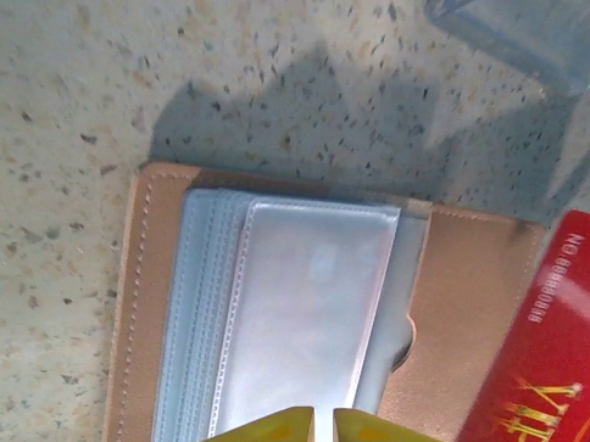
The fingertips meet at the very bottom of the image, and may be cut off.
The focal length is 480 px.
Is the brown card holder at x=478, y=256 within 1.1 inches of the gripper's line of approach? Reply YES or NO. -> NO
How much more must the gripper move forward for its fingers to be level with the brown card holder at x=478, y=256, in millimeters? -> For the fingertips to be even with the brown card holder at x=478, y=256, the arm must advance 93 millimeters.
